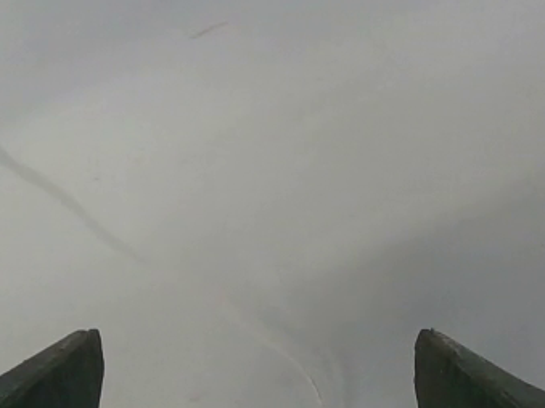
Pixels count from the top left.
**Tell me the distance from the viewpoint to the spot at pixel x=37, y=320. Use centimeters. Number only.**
34.4

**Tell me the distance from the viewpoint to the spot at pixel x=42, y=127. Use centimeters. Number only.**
41.3

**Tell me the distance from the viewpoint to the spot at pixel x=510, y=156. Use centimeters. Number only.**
34.1

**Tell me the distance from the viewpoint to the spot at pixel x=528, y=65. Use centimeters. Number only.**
36.8

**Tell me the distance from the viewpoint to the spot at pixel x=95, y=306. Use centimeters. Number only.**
34.2

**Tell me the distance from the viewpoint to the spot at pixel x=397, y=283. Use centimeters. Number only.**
31.8

